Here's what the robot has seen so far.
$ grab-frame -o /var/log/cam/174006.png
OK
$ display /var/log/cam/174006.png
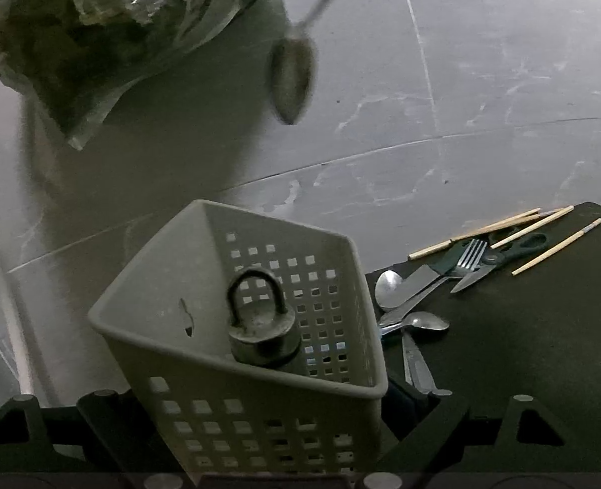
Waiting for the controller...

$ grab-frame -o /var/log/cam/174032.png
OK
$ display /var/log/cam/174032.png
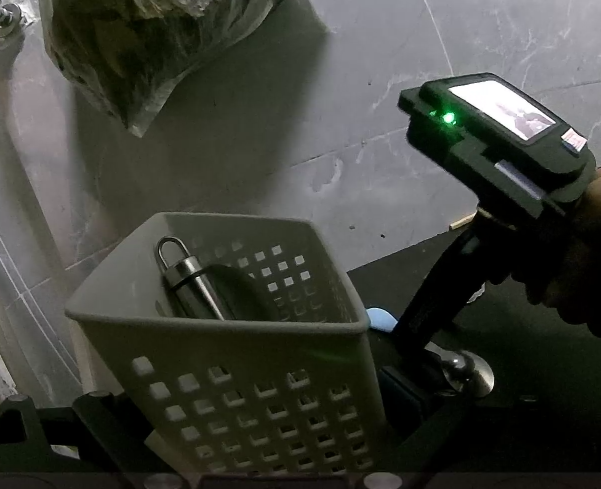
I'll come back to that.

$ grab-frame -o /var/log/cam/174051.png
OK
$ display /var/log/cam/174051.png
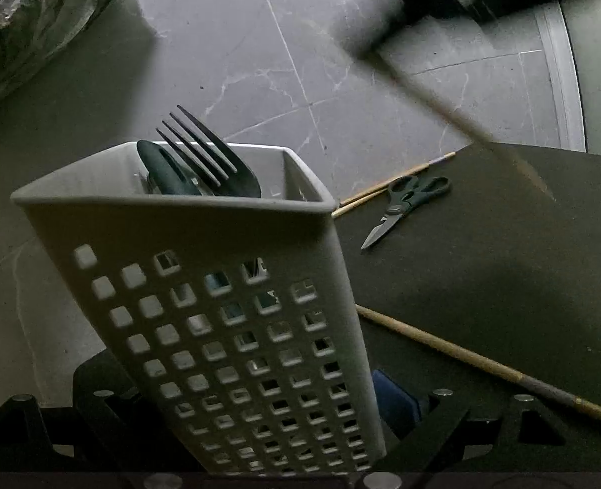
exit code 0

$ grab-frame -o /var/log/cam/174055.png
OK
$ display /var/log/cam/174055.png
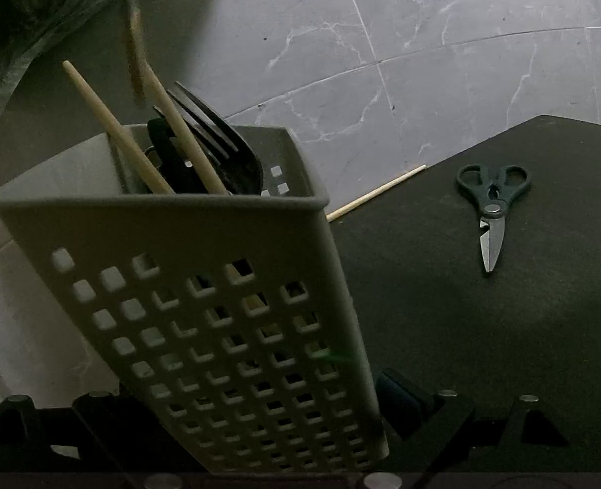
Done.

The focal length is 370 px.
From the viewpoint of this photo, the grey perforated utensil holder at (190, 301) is 9 centimeters away.
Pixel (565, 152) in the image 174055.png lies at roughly 38 centimeters from the camera.
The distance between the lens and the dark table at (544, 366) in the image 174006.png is 24 centimeters.
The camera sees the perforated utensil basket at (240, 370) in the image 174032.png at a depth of 9 centimeters.
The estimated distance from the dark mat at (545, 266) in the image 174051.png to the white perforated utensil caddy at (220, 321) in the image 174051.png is 27 centimeters.
